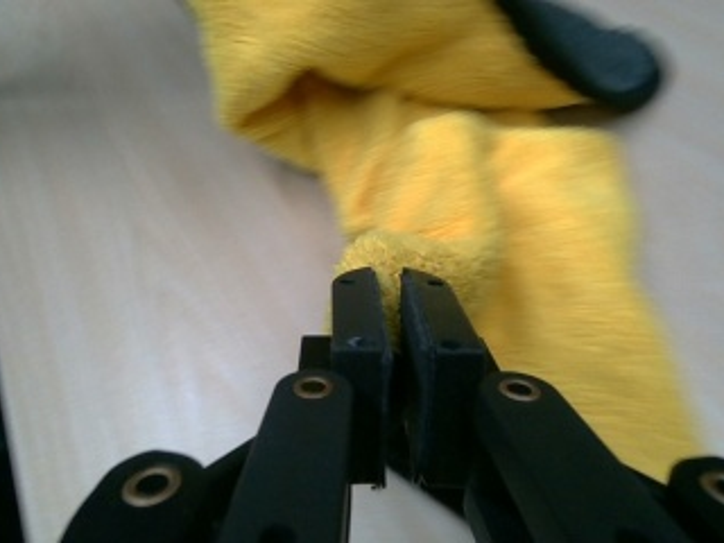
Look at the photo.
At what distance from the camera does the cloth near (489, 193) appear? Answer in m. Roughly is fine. 0.17 meters
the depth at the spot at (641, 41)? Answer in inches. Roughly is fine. 9 inches
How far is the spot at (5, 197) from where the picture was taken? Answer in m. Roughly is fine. 0.24 meters
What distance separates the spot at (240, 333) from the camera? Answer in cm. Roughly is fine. 18 centimeters
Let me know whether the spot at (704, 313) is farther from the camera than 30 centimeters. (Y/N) N
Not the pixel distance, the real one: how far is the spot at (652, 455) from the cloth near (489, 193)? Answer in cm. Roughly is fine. 9 centimeters
